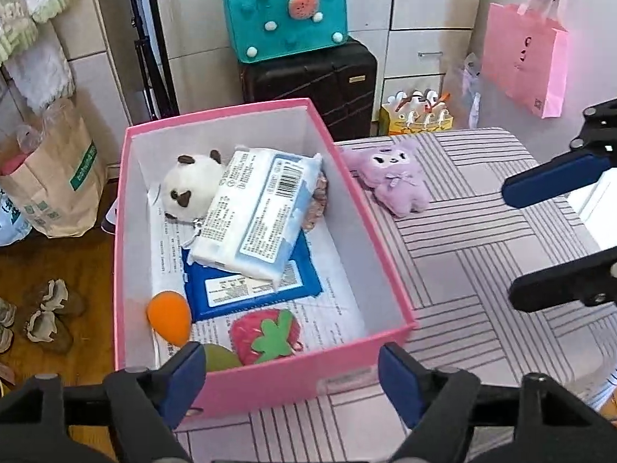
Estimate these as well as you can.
| estimated width of the orange egg-shaped soft toy at (168, 310) | 4.7 cm |
| the black suitcase depth (from camera) | 98.1 cm |
